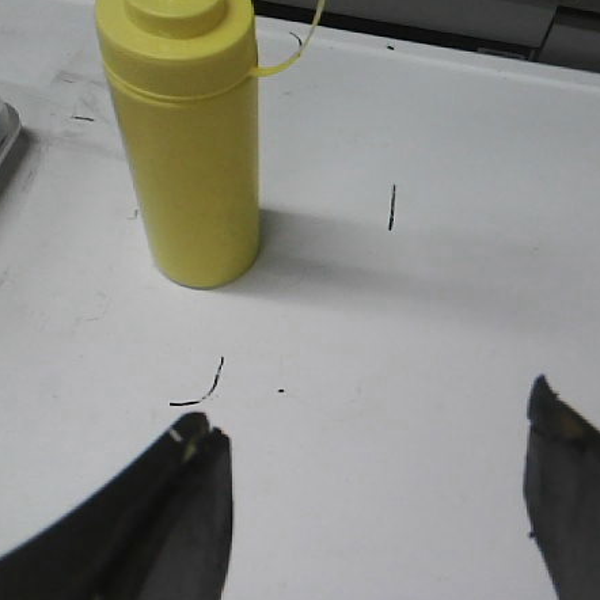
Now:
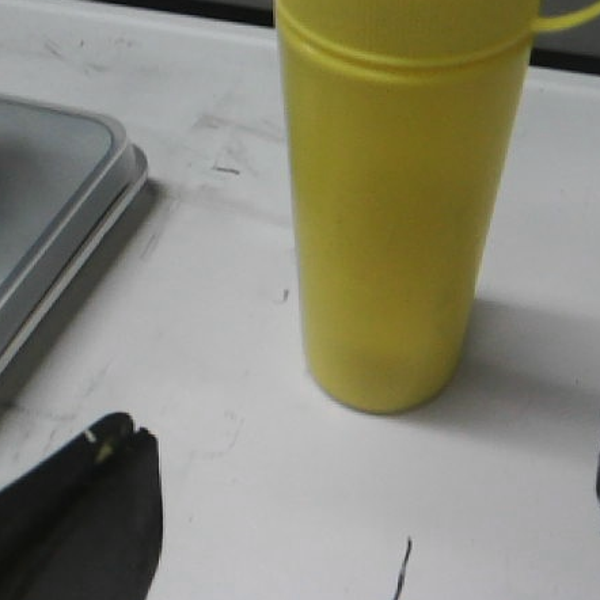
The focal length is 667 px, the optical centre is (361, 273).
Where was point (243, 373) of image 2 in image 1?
[109, 269]
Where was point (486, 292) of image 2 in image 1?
[273, 205]
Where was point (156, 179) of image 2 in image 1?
[28, 128]
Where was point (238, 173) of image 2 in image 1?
[92, 120]
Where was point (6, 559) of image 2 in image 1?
on the gripper
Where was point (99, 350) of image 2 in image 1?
[2, 259]
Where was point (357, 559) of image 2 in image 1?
[189, 374]
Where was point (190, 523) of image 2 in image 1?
[81, 362]
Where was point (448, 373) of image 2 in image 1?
[248, 261]
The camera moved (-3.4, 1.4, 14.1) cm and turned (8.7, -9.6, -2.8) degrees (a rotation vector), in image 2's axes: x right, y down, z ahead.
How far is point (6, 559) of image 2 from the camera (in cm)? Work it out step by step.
In image 1: it moves with the camera, so can't triangulate
Depth ≈ 7.2 cm
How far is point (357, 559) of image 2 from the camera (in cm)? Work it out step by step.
In image 1: (189, 374)
Lens distortion: small
Corrected for the turn = (189, 374) rotated by (-8.7, 9.6, 2.8) degrees = (293, 470)
Disparity in y = 470 - 559 = -89 px
Pixels from centre = 470 - 273 = 197 px
Depth = (focal length · move down - pixels from centre · move ahead) / disparity = (667 · 1.4 - 197 · 14.1) / (-89) = (933.8 - 2777.7) / (-89) = -1843.9 / (-89) = 20.7 cm
